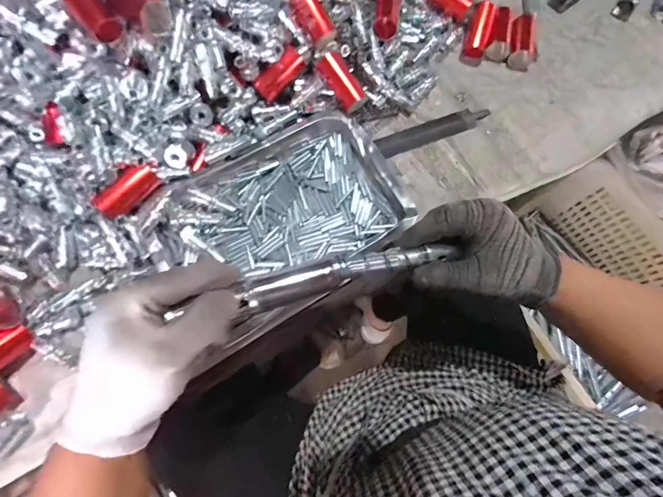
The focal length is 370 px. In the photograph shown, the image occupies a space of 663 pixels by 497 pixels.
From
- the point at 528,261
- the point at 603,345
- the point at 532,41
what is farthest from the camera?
the point at 532,41

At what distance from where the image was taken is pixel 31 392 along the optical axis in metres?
0.40

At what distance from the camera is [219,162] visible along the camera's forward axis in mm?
414

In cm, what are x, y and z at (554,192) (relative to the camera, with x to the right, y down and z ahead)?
(58.1, -14.7, 91.0)

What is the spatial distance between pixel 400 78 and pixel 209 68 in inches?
8.94

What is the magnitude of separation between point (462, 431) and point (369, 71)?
1.283ft

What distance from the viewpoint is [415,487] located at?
0.26m

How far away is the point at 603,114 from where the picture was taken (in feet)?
1.41

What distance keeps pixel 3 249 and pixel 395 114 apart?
1.469 ft

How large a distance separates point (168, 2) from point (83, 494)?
1.375ft

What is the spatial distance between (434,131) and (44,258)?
45.3 cm

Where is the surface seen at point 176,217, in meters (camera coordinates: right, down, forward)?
(-0.156, -0.033, 0.394)

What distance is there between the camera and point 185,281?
0.27m

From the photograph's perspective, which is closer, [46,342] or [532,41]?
[46,342]

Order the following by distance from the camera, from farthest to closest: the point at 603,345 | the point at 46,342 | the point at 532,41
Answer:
the point at 532,41, the point at 46,342, the point at 603,345

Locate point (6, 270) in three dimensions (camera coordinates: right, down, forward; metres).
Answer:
(-0.325, 0.021, 0.408)

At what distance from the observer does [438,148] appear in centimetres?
44.0

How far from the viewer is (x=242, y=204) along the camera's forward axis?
41.8cm

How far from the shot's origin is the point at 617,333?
30.4 centimetres

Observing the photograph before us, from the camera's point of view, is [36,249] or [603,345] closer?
[603,345]

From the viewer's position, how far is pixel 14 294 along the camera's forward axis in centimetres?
40.9

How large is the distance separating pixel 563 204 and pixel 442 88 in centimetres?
64.7

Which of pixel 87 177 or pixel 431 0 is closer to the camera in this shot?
pixel 87 177
